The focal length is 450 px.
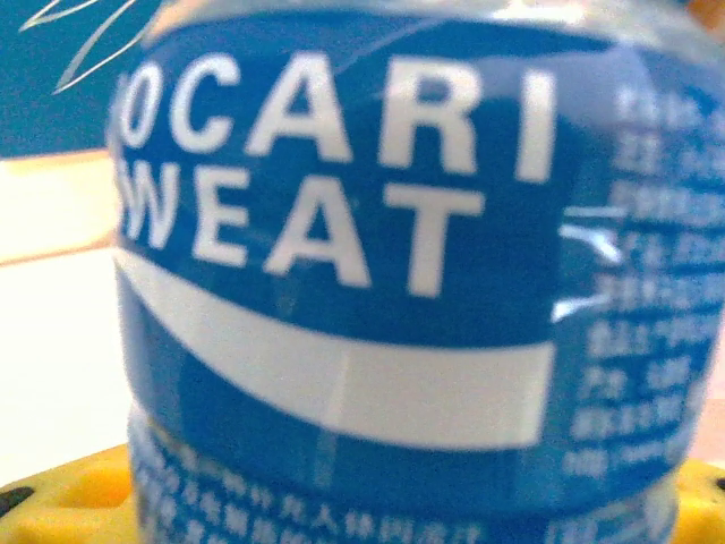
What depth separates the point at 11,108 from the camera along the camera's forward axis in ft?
1.02

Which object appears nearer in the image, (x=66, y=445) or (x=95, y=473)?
(x=95, y=473)

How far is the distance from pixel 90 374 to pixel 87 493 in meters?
0.40

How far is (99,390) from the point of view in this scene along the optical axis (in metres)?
0.39

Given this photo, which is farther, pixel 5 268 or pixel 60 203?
pixel 5 268

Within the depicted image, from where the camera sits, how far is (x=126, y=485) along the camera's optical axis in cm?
7.0

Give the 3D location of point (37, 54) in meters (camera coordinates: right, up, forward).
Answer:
(-0.214, 0.142, 0.290)

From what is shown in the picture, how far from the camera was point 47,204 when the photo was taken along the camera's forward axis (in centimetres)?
39.3

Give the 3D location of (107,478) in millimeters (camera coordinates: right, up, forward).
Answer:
(-39, -32, 67)

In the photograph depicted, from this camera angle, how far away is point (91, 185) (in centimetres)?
39.4

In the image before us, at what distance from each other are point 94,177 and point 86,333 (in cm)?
14.5

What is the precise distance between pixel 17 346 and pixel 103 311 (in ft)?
0.24

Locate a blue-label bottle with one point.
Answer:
(340, 283)

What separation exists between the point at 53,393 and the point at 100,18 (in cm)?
30.3

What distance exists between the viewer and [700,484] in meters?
0.06

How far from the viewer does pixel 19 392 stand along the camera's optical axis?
377 mm

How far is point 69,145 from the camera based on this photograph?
35.4cm

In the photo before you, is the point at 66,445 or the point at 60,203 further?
the point at 60,203
